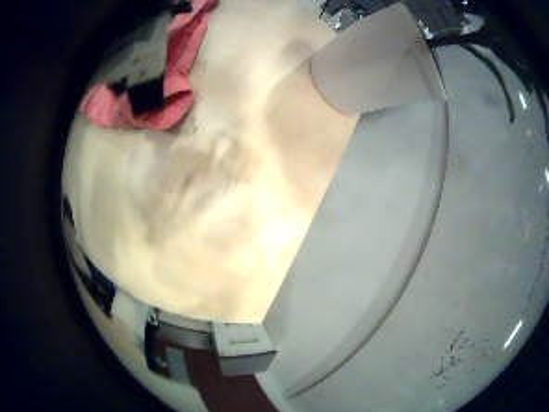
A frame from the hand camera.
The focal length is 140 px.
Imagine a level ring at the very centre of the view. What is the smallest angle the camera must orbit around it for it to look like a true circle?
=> 24 degrees.
